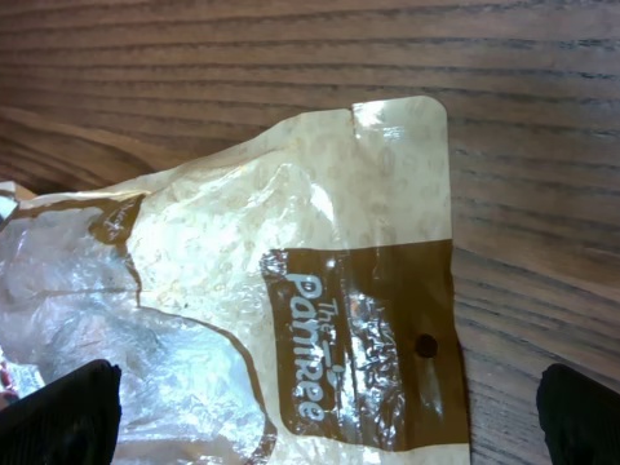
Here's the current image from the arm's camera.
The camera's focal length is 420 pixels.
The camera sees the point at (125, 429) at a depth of 17.6 cm.
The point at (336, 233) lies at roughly 13.2 cm from the camera.
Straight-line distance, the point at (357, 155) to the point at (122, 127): 10.8 cm.
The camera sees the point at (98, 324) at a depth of 16.8 cm.
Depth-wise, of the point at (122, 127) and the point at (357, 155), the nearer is the point at (357, 155).
